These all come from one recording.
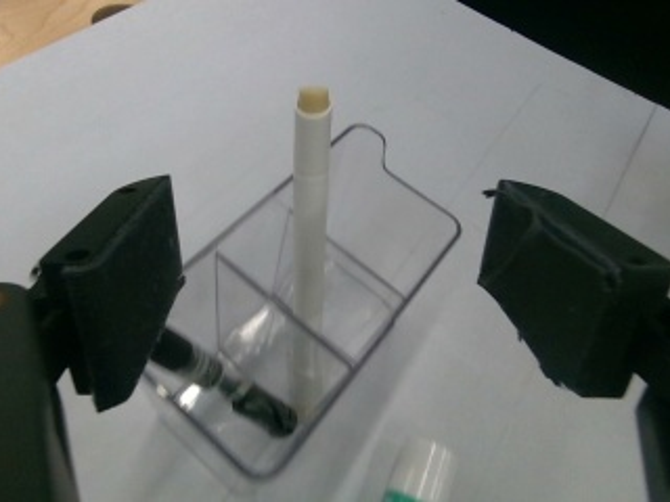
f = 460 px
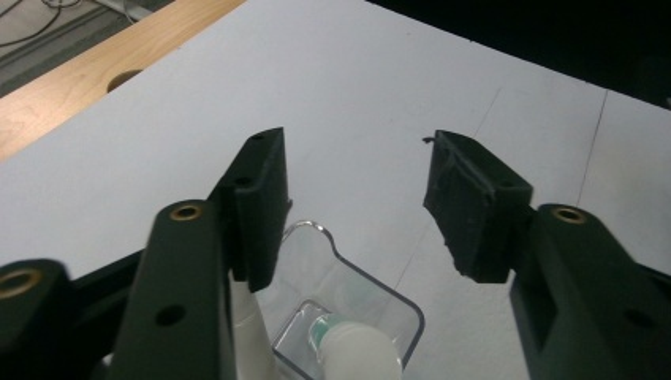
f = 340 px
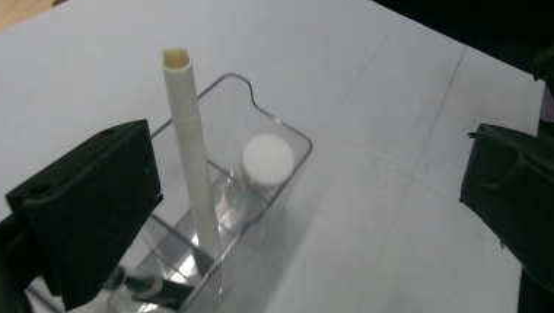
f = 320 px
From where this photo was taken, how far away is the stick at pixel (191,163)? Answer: The stick at pixel (191,163) sits about 160 millimeters away.
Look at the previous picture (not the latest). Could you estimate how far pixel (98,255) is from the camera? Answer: It's 226 millimeters away.
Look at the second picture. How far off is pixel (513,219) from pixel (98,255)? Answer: roughly 249 millimeters
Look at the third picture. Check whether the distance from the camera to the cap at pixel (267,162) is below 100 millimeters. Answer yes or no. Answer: No.
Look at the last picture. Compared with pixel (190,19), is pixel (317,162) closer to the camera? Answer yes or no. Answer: Yes.
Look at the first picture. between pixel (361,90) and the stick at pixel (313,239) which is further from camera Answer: pixel (361,90)
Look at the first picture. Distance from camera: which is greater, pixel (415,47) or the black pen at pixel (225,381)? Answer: My answer is pixel (415,47).
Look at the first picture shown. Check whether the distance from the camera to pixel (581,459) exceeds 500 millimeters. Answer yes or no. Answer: No.
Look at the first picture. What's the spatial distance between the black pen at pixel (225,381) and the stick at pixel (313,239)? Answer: Around 61 millimeters, point to point.
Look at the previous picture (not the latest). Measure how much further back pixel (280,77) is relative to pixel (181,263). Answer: Depth difference is 271 millimeters.
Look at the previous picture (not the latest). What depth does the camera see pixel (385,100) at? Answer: About 324 millimeters.
